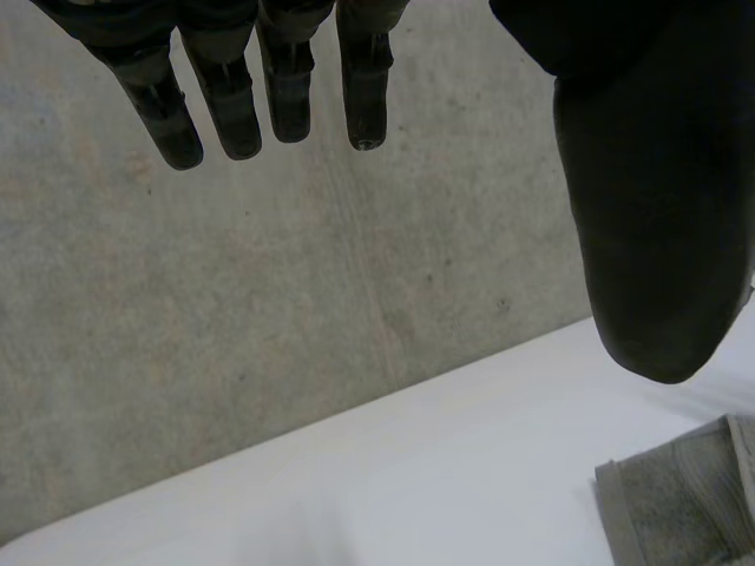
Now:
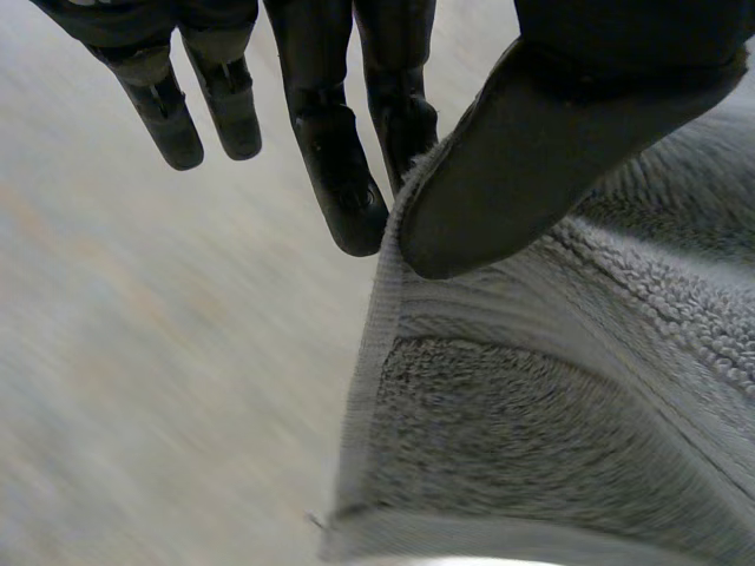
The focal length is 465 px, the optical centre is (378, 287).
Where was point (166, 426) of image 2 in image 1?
[66, 256]
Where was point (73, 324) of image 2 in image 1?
[8, 137]
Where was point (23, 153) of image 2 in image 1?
out of view
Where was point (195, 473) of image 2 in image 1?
[78, 304]
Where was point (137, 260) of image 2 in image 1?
[86, 102]
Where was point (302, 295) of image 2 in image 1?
[226, 191]
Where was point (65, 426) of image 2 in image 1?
out of view
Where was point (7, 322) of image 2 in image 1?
out of view
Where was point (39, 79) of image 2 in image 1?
out of view
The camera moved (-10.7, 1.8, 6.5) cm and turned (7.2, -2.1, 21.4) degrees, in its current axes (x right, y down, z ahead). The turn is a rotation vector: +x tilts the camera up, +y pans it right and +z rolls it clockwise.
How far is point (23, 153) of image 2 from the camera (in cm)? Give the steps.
In image 1: out of view, so can't triangulate
Estimated depth ≈ 52.5 cm
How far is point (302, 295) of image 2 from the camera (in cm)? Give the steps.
In image 1: (226, 191)
Lens distortion: small
Corrected for the turn = (226, 191) rotated by (-7.2, 2.1, -21.4) degrees = (232, 307)
Parallax in x = 232 − 302 = -70 px
Pixels from centre = 232 − 378 = -146 px
Depth = (focal length × move right − pixels from centre × move ahead) / parallax = (465 × (-10.7) − (-146) × 6.5) / (-70) = (-4975.5 − (-949)) / (-70) = -4026.5 / (-70) = 57.5 cm
